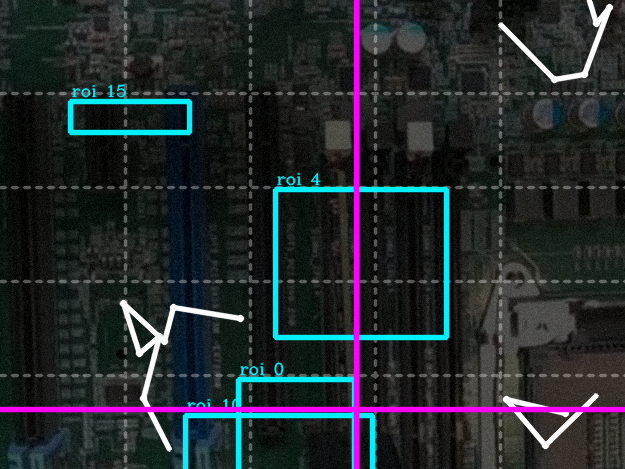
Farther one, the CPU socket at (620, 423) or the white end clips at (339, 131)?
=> The CPU socket
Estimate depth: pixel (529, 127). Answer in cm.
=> About 19.9 cm
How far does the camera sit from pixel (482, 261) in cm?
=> About 20.3 cm
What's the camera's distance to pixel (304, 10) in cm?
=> About 19.4 cm
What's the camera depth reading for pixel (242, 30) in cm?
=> About 19.3 cm
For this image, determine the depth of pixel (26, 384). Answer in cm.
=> About 19.2 cm
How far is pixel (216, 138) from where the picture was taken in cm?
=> About 19.5 cm
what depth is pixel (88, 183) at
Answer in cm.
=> About 18.9 cm
